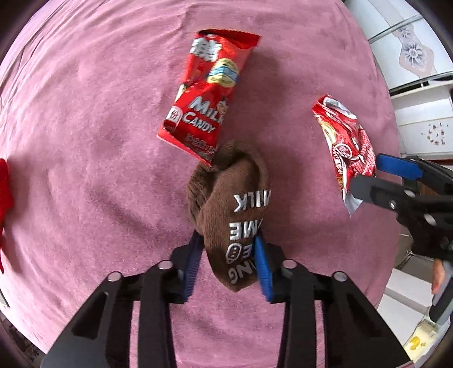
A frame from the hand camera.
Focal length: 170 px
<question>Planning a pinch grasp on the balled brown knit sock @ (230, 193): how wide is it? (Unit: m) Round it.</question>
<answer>0.05 m</answer>
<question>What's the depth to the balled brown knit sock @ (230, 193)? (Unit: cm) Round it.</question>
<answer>10 cm</answer>
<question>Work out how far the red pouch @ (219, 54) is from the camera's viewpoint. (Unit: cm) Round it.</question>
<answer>9 cm</answer>
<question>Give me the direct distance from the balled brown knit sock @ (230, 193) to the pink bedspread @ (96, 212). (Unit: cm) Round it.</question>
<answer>10 cm</answer>
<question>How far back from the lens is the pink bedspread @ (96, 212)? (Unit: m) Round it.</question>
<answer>0.10 m</answer>
